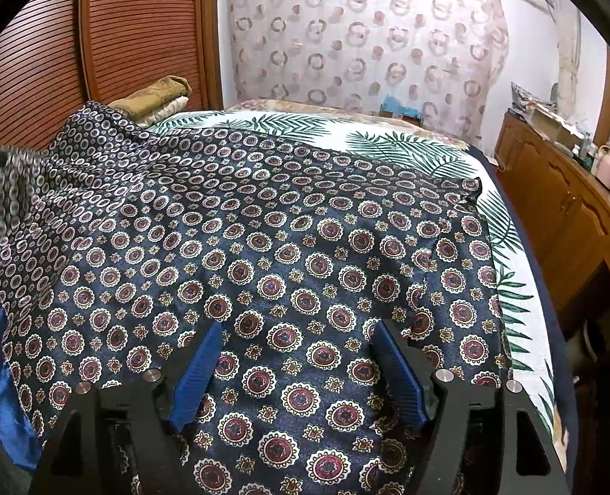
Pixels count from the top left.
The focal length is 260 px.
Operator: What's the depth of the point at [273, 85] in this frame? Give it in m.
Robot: Around 2.02m.
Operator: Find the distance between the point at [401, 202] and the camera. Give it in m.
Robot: Maybe 0.18m.
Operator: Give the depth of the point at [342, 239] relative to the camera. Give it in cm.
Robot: 16cm.
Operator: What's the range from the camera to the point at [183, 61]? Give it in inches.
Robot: Estimated at 40in.
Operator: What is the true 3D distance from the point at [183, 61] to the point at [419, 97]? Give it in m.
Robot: About 1.67m apart.
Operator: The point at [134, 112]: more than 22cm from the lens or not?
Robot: Yep
